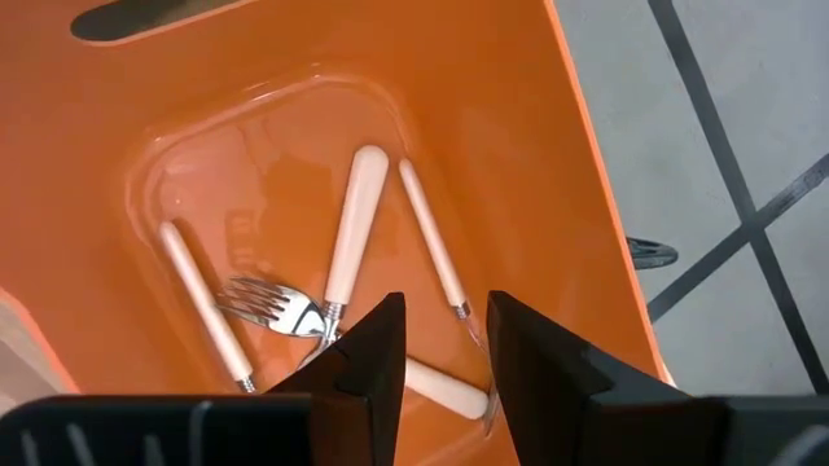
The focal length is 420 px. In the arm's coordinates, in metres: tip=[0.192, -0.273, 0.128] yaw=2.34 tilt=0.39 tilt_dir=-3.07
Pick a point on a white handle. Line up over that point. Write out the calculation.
White handle: pixel (369, 166)
Going straight down, the gripper lands at: (370, 252)
Offset right in the picture ≈ -0.001 m
Offset up in the picture ≈ 0.047 m
Picture right, in the arm's axes = (cos(yaw), sin(yaw)) = (cos(2.34), sin(2.34)) = (-0.696, 0.718)
Picture up, in the arm's axes = (-sin(yaw), cos(yaw)) = (-0.718, -0.696)
Move = offset right × picture right + offset up × picture up = -0.001 × (-0.696, 0.718) + 0.047 × (-0.718, -0.696) = (-0.033, -0.033) m
New position = tip + move = (0.192, -0.273) + (-0.033, -0.033) = (0.159, -0.306) m
Length of the move = √((-0.033)² + (-0.033)²) = 0.047 m
Lined up already (within 0.02 m)? 0.047 ≥ 0.02, so no
